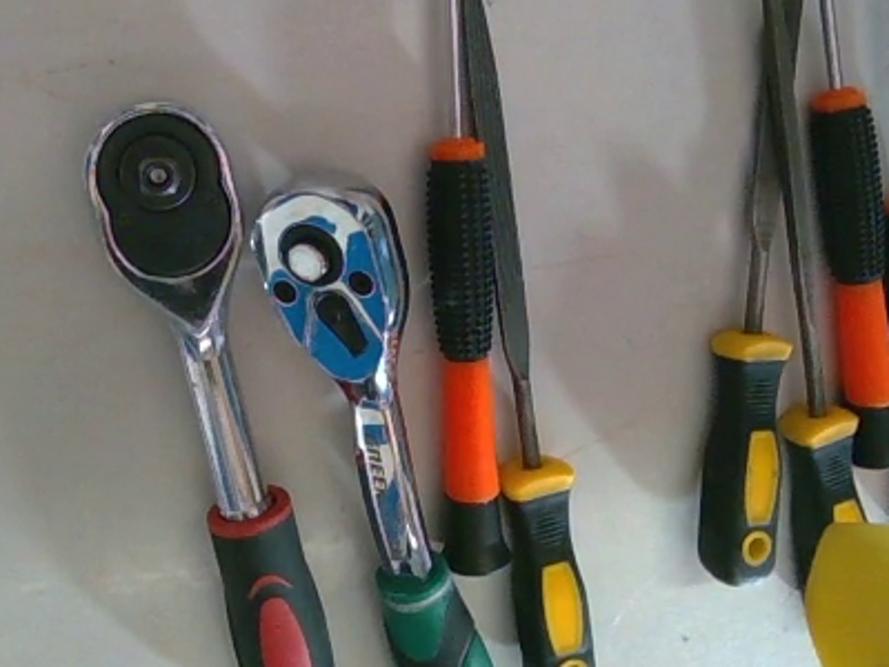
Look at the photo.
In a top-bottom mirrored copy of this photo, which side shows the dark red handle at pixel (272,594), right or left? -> left
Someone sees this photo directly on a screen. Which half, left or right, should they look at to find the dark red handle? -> left
